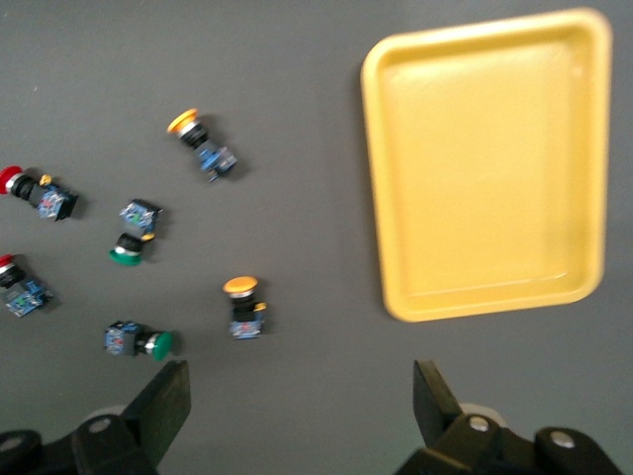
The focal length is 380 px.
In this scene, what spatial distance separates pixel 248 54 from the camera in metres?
0.439

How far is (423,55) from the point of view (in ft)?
1.408

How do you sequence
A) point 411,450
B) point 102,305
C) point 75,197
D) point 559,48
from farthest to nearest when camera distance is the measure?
point 411,450 → point 102,305 → point 75,197 → point 559,48

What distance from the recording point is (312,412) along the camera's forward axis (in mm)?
555

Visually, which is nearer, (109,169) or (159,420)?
(159,420)

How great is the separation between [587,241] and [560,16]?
0.847 ft

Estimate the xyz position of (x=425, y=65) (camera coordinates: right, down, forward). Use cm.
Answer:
(12.2, -19.8, 43.6)

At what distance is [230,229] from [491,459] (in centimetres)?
43.3

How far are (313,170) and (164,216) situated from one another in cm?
19.8

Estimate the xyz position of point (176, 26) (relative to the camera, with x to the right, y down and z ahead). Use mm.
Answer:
(-163, -243, 433)

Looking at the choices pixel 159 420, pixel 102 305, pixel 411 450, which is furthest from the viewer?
pixel 411 450

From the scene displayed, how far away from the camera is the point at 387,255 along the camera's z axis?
18.27 inches

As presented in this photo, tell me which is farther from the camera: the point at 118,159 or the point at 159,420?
the point at 118,159

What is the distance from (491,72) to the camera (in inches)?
17.19

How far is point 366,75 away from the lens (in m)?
0.411

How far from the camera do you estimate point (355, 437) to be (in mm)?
565

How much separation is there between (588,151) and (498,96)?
0.122m

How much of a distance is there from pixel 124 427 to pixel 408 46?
42.7cm

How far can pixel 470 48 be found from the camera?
0.428m

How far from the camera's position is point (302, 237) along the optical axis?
49.1 cm

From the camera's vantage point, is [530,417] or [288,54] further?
[530,417]

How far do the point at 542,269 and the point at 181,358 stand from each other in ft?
1.650

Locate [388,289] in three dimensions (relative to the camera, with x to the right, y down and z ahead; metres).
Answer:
(0.085, 0.062, 0.474)
